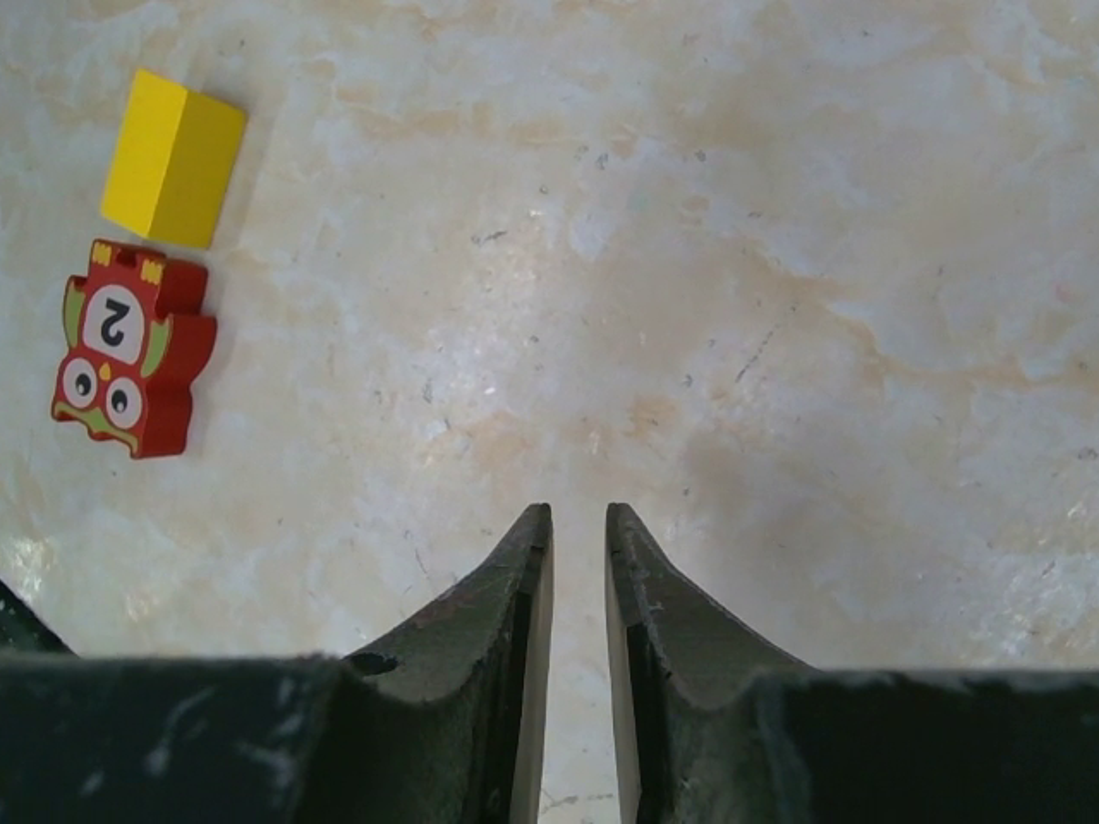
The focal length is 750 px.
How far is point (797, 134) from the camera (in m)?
0.192
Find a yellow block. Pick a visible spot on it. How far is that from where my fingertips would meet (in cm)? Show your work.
Where the fingertips would meet: at (579, 519), depth ≈ 14.9 cm
Yellow block: at (182, 129), depth ≈ 23.6 cm
Ahead = object depth − fingertip depth = 23.6 − 14.9 = 8.7 cm
Right of the fingertips ≈ -13.0 cm
Down from the fingertips ≈ -11.3 cm
Distance = √(ahead² + right² + down²) = √(8.7² + (-13.0)² + (-11.3)²) = 19.3 cm
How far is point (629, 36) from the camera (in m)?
0.206
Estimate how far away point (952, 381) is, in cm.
18.2
